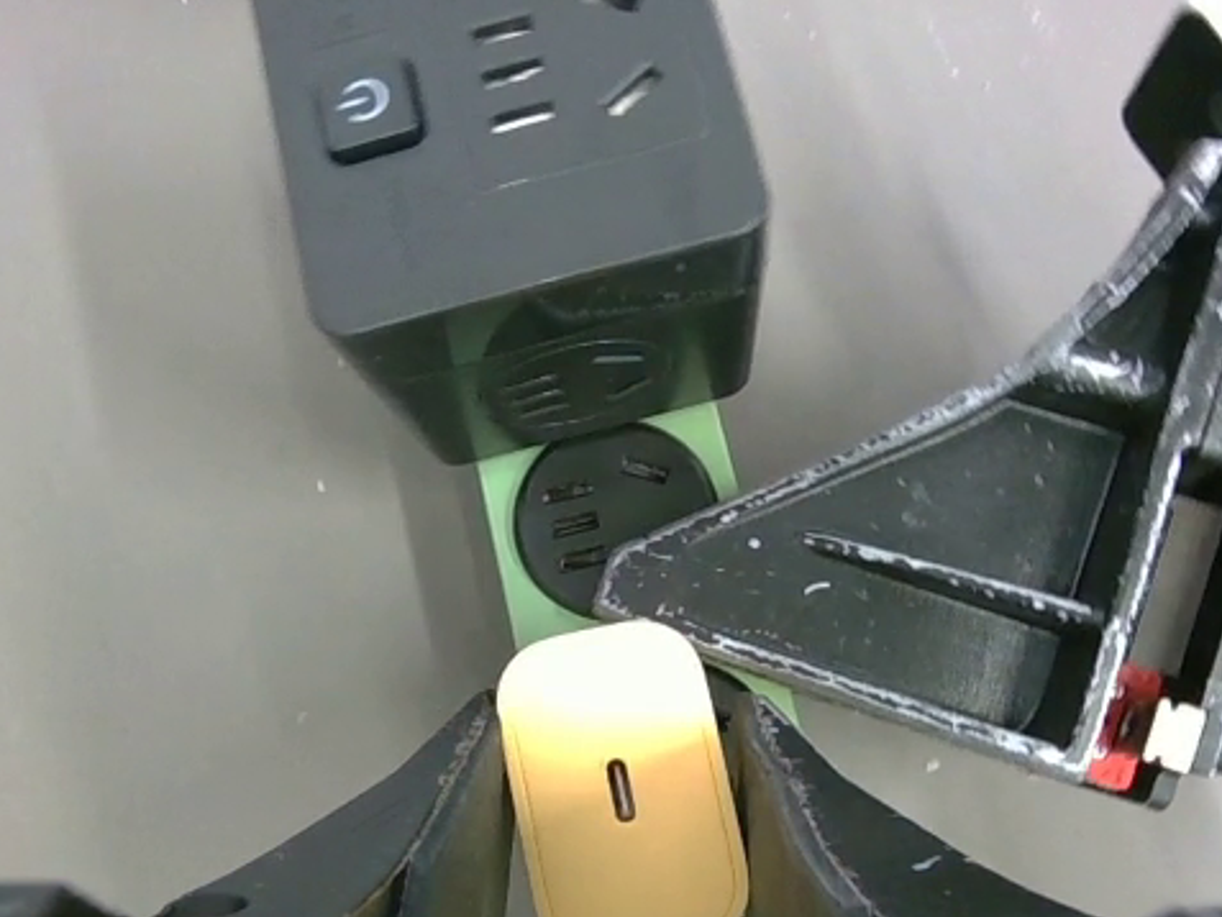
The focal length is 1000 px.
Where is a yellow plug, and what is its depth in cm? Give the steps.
Pixel: (623, 808)
Edges: (519, 817), (725, 772)
Span in pixels = √((725 - 519)² + (817 - 772)²) = 211 px
Real span ≈ 2.7 cm
Depth = focal length · real span / span in pixels = 1000 · 2.7 / 211 = 12.8 cm
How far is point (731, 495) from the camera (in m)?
0.182
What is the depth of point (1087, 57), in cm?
34.0
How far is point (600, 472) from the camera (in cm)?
17.9
